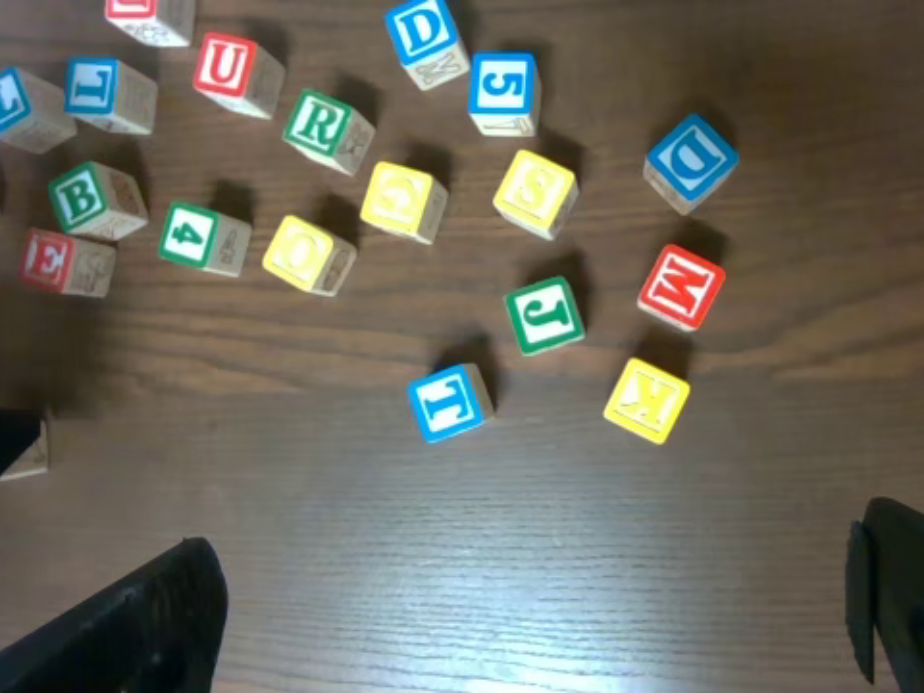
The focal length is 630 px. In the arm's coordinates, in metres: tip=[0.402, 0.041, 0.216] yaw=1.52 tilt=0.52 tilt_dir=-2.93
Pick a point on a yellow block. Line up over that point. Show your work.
Yellow block: pixel (651, 393)
Going straight down, the gripper lands at: (586, 444)
Gap right in the picture: about 0.031 m
Gap up in the picture: about 0.027 m
Picture right, in the arm's axes = (cos(yaw), sin(yaw)) = (cos(1.52), sin(1.52)) = (0.051, 0.999)
Picture up, in the arm's axes = (-sin(yaw), cos(yaw)) = (-0.999, 0.051)
Move = gap right * picture right + gap up * picture up = 0.031 * (0.051, 0.999) + 0.027 * (-0.999, 0.051) = (-0.025, 0.032) m
Goal = tip + move = (0.402, 0.041) + (-0.025, 0.032) = (0.377, 0.073) m
Length of the move = sqrt((-0.025)^2 + 0.032^2) = 0.041 m
Lined up already (within 0.02 m)? 0.041 >= 0.02, so no
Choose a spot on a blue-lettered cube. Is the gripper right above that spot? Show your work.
Blue-lettered cube: pixel (451, 401)
Going straight down, the gripper lands at: (586, 444)
Gap right in the picture: about -0.062 m
Gap up in the picture: about 0.022 m
Picture right, in the arm's axes = (cos(yaw), sin(yaw)) = (cos(1.52), sin(1.52)) = (0.051, 0.999)
Picture up, in the arm's axes = (-sin(yaw), cos(yaw)) = (-0.999, 0.051)
Move = gap right * picture right + gap up * picture up = -0.062 * (0.051, 0.999) + 0.022 * (-0.999, 0.051) = (-0.025, -0.061) m
Goal = tip + move = (0.402, 0.041) + (-0.025, -0.061) = (0.377, -0.020) m
Length of the move = sqrt((-0.025)^2 + (-0.061)^2) = 0.066 m
Lined up (within 0.02 m)? 0.066 >= 0.02, so no
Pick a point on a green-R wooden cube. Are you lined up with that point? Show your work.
Green-R wooden cube: pixel (330, 133)
Going straight down, the gripper lands at: (586, 444)
Gap right in the picture: about -0.124 m
Gap up in the picture: about 0.153 m
Picture right, in the arm's axes = (cos(yaw), sin(yaw)) = (cos(1.52), sin(1.52)) = (0.051, 0.999)
Picture up, in the arm's axes = (-sin(yaw), cos(yaw)) = (-0.999, 0.051)
Move = gap right * picture right + gap up * picture up = -0.124 * (0.051, 0.999) + 0.153 * (-0.999, 0.051) = (-0.159, -0.116) m
Goal = tip + move = (0.402, 0.041) + (-0.159, -0.116) = (0.243, -0.075) m
Length of the move = sqrt((-0.159)^2 + (-0.116)^2) = 0.197 m
Lined up (within 0.02 m)? 0.197 >= 0.02, so no
